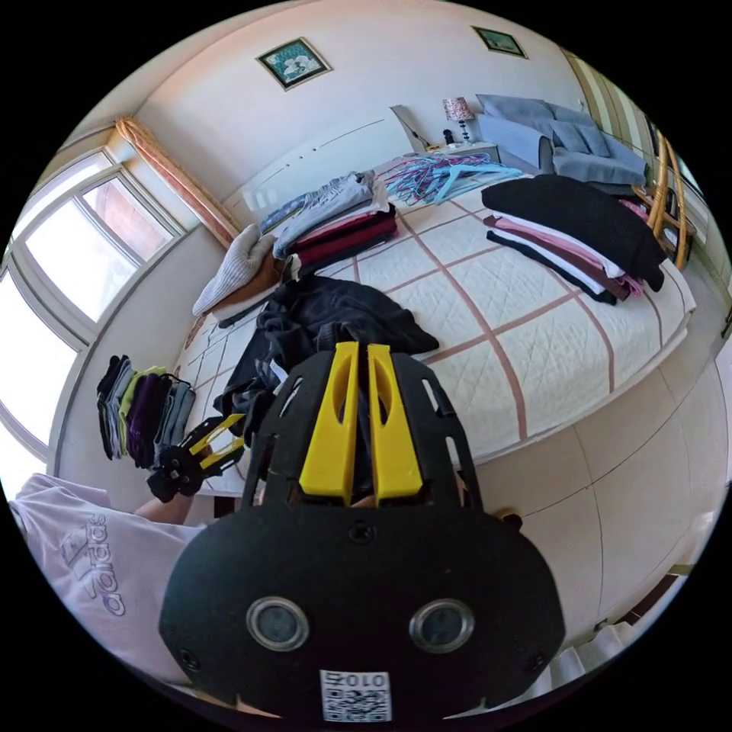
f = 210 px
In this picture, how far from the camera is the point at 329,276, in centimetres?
approximately 54.0cm
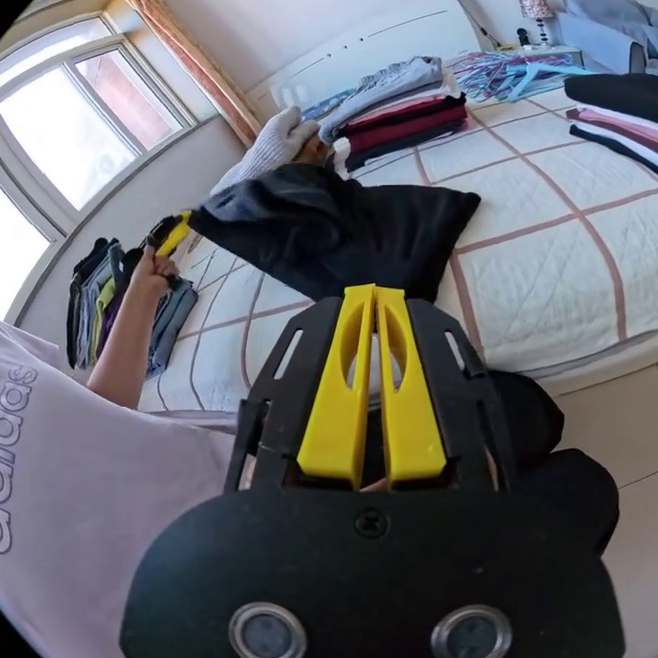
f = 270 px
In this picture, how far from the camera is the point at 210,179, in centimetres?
approximately 142.8cm
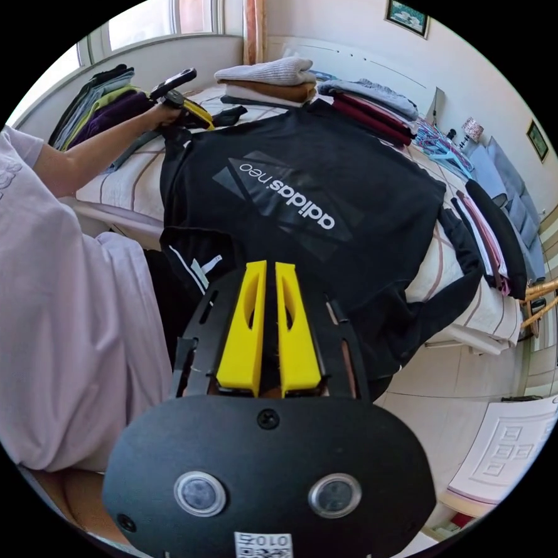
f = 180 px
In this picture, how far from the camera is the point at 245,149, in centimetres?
approximately 32.0cm
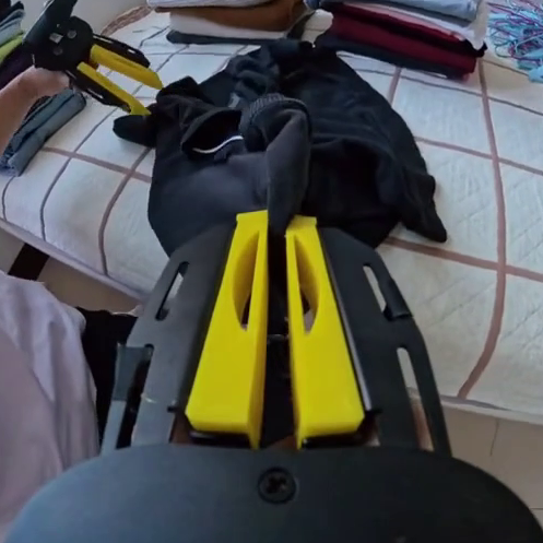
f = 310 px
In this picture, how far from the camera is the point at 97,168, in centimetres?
approximately 44.9cm
